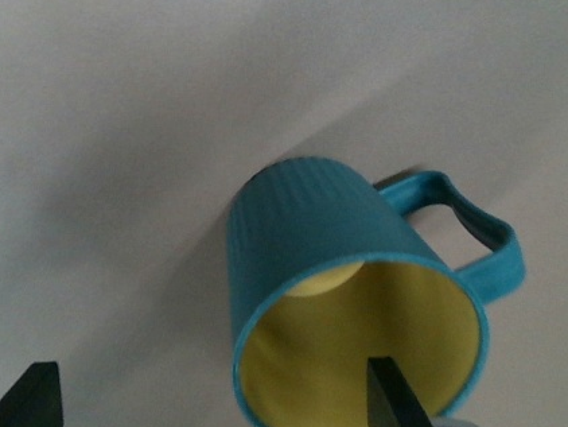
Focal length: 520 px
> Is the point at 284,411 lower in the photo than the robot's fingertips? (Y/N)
Y
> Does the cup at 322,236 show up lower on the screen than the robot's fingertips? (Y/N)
N
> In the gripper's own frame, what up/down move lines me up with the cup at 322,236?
up 38 millimeters
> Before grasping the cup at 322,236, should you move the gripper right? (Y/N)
Y
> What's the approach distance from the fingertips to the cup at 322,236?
16 millimeters
